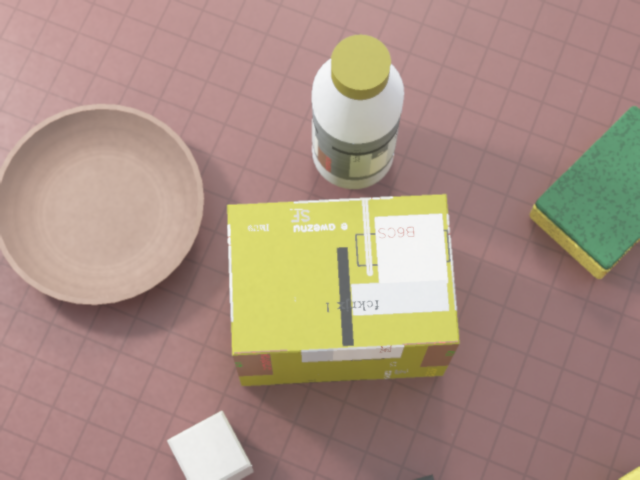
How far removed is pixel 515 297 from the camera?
2.345 feet

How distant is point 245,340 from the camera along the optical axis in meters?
0.62

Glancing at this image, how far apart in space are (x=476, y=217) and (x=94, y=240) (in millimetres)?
220

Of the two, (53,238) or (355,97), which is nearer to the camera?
(355,97)

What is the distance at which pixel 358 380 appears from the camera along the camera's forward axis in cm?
70.0

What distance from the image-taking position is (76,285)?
70.3cm

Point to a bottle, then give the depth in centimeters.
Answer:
(356,113), 64.2 centimeters

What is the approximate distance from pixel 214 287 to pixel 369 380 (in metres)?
0.10

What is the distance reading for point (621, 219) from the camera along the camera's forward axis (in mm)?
702

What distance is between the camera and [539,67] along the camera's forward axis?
2.484ft

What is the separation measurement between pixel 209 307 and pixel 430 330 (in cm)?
14.7

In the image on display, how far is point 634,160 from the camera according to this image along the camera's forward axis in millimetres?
712

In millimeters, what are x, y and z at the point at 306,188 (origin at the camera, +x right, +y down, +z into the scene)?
(-8, -30, 733)

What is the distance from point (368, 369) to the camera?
67.2 centimetres

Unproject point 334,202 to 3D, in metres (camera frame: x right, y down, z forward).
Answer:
(0.007, -0.019, 0.643)

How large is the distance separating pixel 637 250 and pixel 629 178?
4.4cm

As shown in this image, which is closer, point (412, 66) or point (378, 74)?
point (378, 74)

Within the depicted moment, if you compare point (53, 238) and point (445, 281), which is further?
point (53, 238)

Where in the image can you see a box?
(341, 290)
